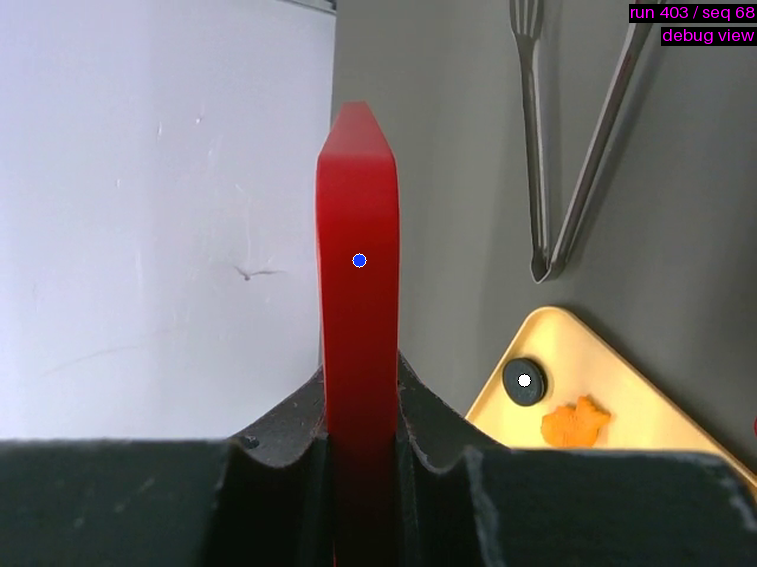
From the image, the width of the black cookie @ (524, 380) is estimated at 4.4 cm.
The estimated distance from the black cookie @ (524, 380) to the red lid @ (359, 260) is 41.2 cm.
